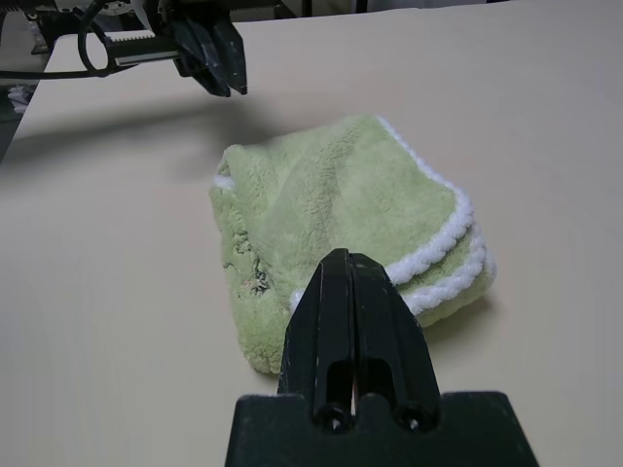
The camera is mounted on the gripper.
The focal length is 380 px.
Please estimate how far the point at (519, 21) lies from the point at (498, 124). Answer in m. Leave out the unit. 0.461
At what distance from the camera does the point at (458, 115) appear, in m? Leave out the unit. 0.399
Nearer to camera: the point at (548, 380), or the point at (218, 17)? point at (548, 380)
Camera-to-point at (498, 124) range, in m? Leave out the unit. 0.390
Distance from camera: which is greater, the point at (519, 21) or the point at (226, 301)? point at (519, 21)
